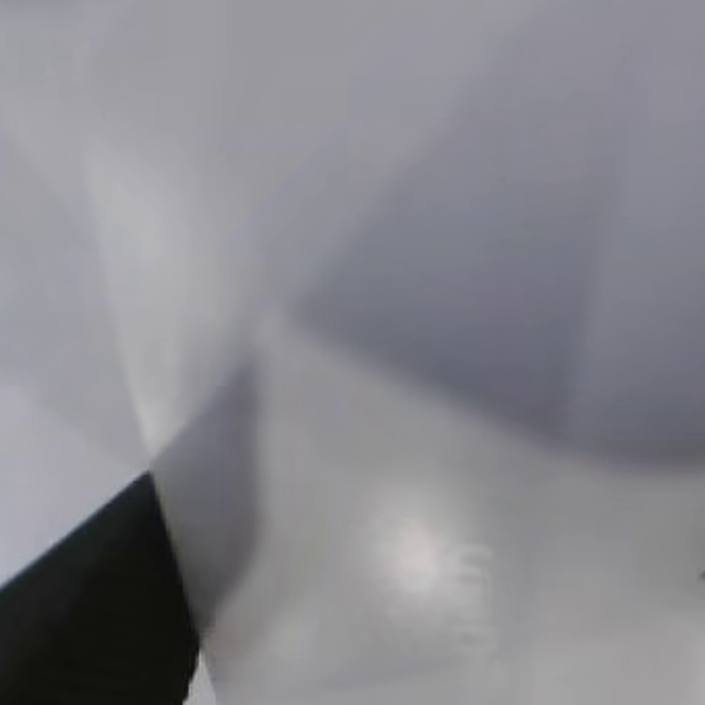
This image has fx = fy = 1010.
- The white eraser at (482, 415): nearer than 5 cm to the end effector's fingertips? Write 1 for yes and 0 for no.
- 1
